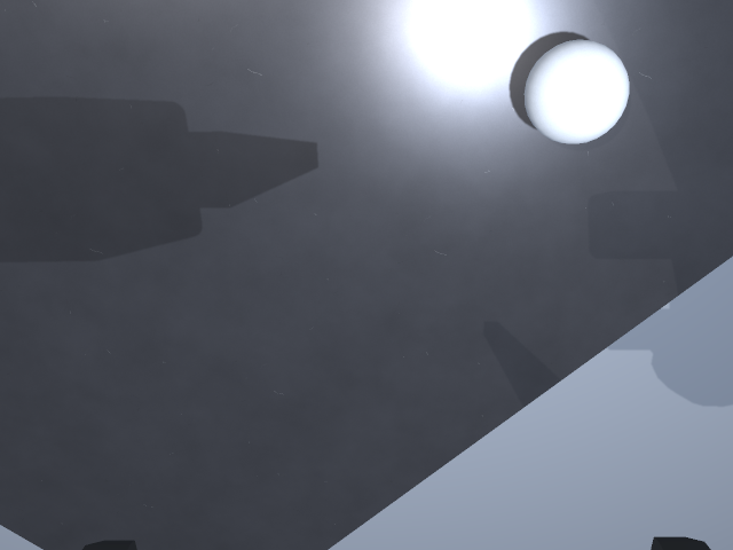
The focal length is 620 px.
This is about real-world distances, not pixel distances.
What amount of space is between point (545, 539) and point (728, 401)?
0.625m

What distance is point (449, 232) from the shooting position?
416mm

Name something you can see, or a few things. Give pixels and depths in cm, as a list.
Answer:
- ball [576, 92]: 32.2 cm

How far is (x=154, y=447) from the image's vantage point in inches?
19.72

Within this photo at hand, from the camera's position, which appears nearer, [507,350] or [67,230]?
[67,230]

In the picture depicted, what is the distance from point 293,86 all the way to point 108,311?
21.1 cm

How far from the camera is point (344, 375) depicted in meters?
0.468

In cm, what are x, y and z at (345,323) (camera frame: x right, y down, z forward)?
(-1.5, 3.5, 44.8)

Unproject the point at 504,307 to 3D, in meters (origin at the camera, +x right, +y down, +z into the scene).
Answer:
(0.099, 0.023, 0.441)

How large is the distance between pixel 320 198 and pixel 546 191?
0.490 feet

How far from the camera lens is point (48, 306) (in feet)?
1.463

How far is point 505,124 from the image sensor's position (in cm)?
38.4

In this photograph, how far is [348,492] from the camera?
51.9 cm

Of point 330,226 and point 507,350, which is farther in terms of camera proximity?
point 507,350

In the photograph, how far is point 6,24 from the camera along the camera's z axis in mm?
364

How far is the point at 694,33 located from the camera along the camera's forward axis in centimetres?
36.0

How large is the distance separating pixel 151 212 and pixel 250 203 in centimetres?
6.6
